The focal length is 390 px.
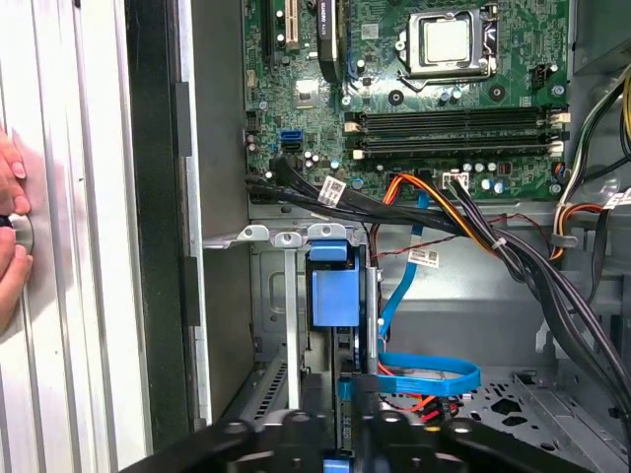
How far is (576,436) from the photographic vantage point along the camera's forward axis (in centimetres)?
23.6

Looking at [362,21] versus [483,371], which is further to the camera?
[483,371]

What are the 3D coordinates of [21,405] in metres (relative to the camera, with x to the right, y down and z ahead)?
(-0.299, 0.167, 0.395)

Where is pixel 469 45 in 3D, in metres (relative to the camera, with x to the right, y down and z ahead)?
(0.117, -0.147, 0.290)

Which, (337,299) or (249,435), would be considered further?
(337,299)

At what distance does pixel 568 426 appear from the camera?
0.250 meters

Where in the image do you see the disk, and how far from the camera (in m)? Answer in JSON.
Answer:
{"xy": [334, 296], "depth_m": 0.181}

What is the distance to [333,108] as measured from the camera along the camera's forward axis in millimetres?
311

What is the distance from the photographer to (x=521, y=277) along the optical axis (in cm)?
25.0

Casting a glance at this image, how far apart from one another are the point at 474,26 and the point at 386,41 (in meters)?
0.065

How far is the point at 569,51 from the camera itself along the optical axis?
0.964ft

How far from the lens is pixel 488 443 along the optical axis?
96 millimetres

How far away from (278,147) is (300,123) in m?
0.026

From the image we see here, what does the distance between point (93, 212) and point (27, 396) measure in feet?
0.674

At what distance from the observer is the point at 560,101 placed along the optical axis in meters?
0.289

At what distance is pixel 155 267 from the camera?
0.565 ft

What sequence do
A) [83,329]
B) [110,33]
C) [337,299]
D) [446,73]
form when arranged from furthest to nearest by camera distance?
[83,329], [110,33], [446,73], [337,299]

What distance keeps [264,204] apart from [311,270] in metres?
0.161
